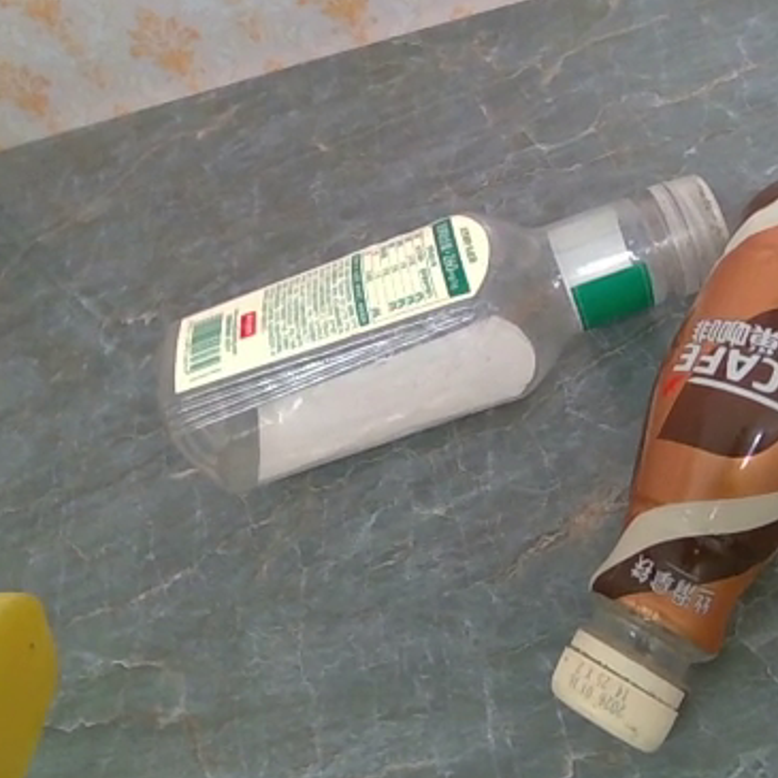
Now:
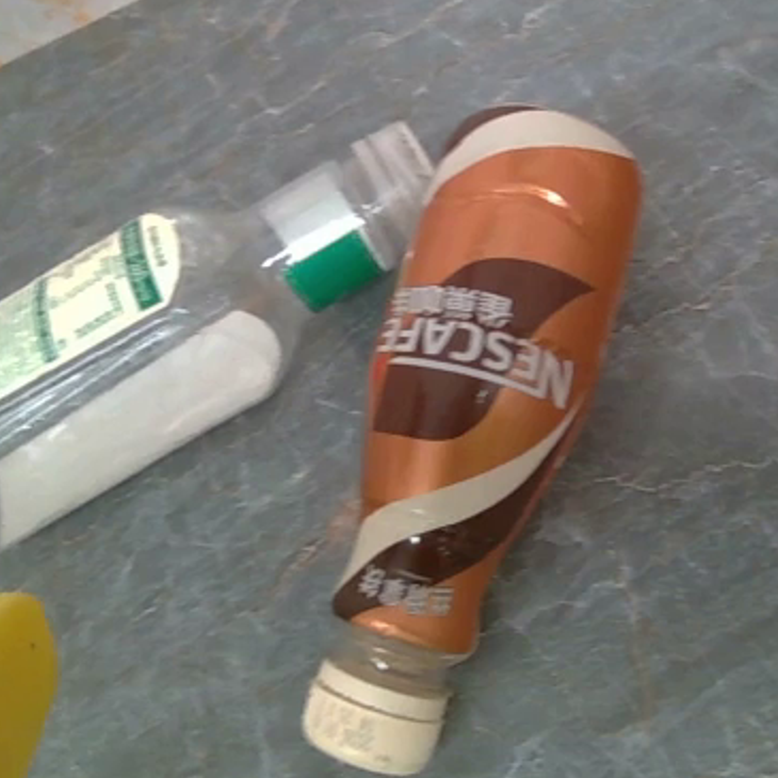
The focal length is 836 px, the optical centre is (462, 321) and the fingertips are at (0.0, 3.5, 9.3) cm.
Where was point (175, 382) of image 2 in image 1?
[461, 365]
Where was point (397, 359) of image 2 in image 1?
[695, 379]
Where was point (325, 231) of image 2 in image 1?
[616, 258]
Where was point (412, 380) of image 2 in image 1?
[708, 400]
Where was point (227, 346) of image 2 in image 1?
[514, 342]
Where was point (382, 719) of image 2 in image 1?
[635, 692]
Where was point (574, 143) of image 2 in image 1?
out of view
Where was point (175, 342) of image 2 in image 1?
[472, 329]
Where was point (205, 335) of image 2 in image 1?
[498, 330]
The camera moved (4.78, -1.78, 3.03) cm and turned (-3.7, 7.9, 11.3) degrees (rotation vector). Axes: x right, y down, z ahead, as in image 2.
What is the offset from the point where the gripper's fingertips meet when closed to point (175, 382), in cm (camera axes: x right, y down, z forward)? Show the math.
Same point in image 1: (461, 365)
Lens distortion: small
With the camera's turn undone = (461, 365) rotated by (3.7, -7.9, -11.3) degrees = (349, 322)
Shift in x = 349 - 175 = 174 px
Pixels from centre = 349 - 462 = -113 px
Depth = (focal length * move right - pixels from centre * move ahead) / shift = (836 * 4.78 - (-113) * 3.03) / 174 = (3996.08 - (-342.39)) / 174 = 4338.47 / 174 = 24.9 cm
Right of the camera = (x - centre x) * depth / focal length = (175 - 462) * 24.9 / 836 = -8.5 cm
Down from the camera = (y - centre y) * depth / focal length = (382 - 321) * 24.9 / 836 = 1.8 cm
From the fingertips = (right, down, depth) - fingertips = (-8.5, 1.8, 24.9) - (0.0, 3.5, 9.3) = (-8.5, -1.7, 15.6) cm
Between the fingers? no
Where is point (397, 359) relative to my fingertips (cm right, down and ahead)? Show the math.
Same point in image 1: (695, 379)
Lens distortion: small
With the camera's turn undone = (695, 379) rotated by (3.7, -7.9, -11.3) degrees = (577, 290)
Shift in x = 577 - 397 = 180 px
Pixels from centre = 577 - 462 = 115 px
Depth = (focal length * move right - pixels from centre * move ahead) / shift = (836 * 4.78 - 115 * 3.03) / 180 = (3996.08 - 348.45) / 180 = 3647.63 / 180 = 20.3 cm
Right of the camera = (x - centre x) * depth / focal length = (397 - 462) * 20.3 / 836 = -1.6 cm
Down from the camera = (y - centre y) * depth / focal length = (359 - 321) * 20.3 / 836 = 0.9 cm
From the fingertips = (right, down, depth) - fingertips = (-1.6, 0.9, 20.3) - (0.0, 3.5, 9.3) = (-1.6, -2.6, 11.0) cm
Between the fingers? no
